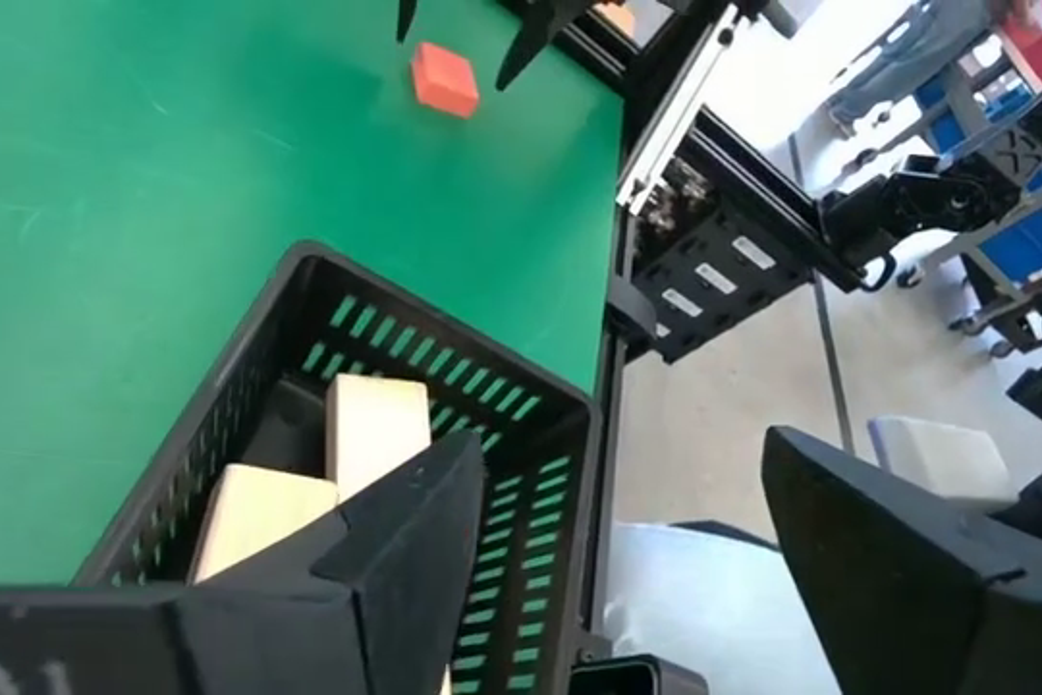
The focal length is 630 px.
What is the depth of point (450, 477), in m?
0.086
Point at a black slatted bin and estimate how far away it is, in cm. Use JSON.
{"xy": [317, 385], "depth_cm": 21.1}
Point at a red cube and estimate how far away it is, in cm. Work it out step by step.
Position in the image: (442, 78)
Edge pixels: (411, 70), (477, 89)
Apparent size = sqrt((477 - 411)^2 + (89 - 70)^2) = 69 px
True size ≈ 3.5 cm
Depth = focal length * true size / apparent size = 630 * 3.5 / 69 = 32.0 cm
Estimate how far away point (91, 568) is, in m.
0.119
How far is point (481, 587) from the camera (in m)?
0.205
